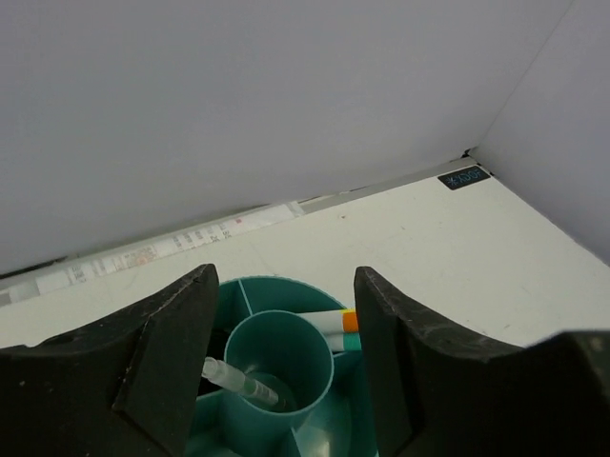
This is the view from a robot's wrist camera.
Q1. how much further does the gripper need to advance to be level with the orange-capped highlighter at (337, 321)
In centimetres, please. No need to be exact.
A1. Looks like 3 centimetres.

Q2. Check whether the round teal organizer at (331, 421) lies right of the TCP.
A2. Yes

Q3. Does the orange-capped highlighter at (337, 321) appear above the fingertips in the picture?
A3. No.

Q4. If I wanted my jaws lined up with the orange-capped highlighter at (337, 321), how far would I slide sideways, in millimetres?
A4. My estimate is 31 millimetres right.

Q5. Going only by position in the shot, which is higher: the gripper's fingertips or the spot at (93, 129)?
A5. In the shot, the spot at (93, 129) appears higher than the gripper's fingertips.

